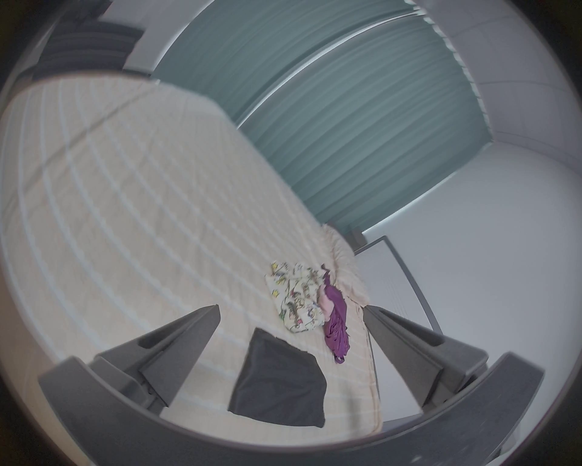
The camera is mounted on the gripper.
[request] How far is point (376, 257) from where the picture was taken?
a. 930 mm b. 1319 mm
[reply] b
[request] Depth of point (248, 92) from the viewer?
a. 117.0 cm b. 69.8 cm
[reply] a
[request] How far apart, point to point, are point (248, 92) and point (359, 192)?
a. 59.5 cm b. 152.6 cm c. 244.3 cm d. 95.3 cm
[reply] b
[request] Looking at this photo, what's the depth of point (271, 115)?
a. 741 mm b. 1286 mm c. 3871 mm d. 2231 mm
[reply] b
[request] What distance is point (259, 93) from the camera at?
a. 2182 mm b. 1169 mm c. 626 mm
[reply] b
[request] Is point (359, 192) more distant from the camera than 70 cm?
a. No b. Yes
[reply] b
